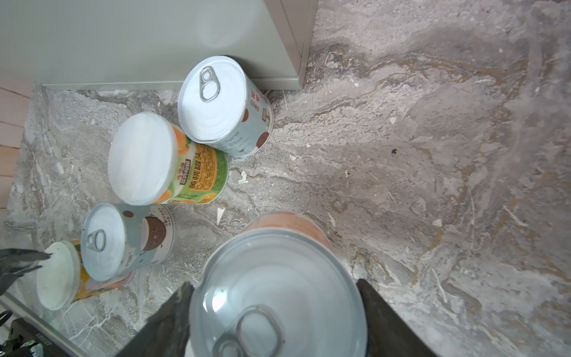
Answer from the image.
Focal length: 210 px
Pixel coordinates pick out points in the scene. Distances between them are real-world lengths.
<question>Could you work out the distance between point x=492, y=339 and point x=192, y=227?</question>
<answer>275 mm</answer>
<question>Could you work out the distance between point x=264, y=19 and point x=337, y=13?</question>
<answer>121 mm</answer>
<question>Could you work out the distance between point x=220, y=206 and point x=375, y=203?</question>
<answer>161 mm</answer>
<question>what is distance of point x=220, y=206 to the camera</question>
<answer>233 mm</answer>
<question>Could you estimate how far point x=337, y=13 is from the camera?</question>
<answer>213 mm</answer>
